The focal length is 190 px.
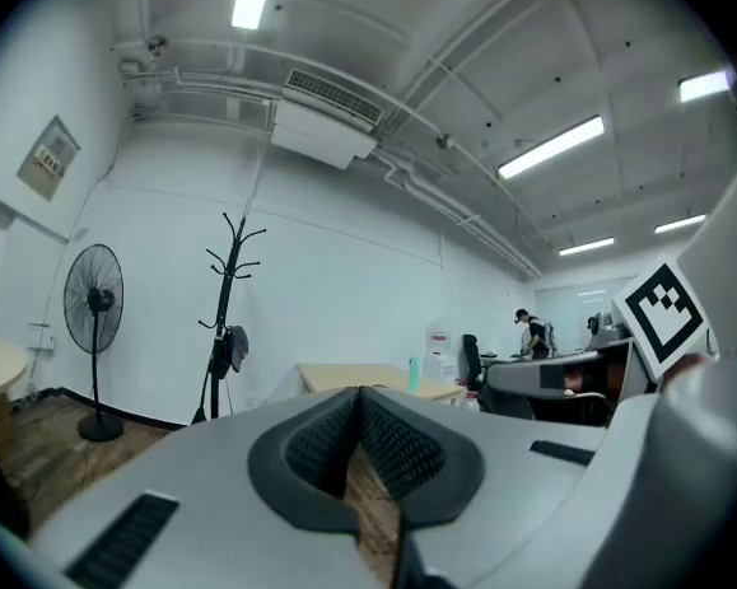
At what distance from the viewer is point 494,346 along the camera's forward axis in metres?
3.76

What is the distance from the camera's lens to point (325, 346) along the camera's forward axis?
2033 mm

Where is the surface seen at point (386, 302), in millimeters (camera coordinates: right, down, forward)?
(233, 99, 2515)

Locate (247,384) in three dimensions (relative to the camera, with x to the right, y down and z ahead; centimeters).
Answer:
(-116.0, 88.2, 158.5)

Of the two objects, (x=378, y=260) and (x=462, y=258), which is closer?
(x=378, y=260)

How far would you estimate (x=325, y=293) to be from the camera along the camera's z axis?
6.972 feet

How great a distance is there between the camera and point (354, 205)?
2497 mm

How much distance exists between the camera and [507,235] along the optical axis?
13.066 feet

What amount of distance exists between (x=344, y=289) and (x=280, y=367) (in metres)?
1.10

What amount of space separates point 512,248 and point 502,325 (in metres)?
1.76

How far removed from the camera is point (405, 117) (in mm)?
2085

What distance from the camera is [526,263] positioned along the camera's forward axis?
4.11m

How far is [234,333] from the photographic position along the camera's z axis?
1144mm

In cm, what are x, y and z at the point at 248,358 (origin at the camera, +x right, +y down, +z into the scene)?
(-114.9, 62.0, 163.5)

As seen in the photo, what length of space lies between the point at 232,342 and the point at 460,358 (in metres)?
3.29

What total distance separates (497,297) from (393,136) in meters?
3.91

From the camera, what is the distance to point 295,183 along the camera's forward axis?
212.1cm

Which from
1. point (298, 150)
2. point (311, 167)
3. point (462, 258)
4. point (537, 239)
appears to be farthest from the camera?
point (537, 239)

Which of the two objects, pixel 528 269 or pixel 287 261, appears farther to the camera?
pixel 528 269

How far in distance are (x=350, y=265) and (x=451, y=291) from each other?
1889 millimetres

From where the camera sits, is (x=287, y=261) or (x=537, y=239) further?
(x=537, y=239)

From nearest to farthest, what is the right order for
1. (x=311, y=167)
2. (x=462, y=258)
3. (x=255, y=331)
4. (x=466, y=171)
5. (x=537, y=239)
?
(x=255, y=331) → (x=311, y=167) → (x=466, y=171) → (x=462, y=258) → (x=537, y=239)

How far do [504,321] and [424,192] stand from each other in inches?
144.02
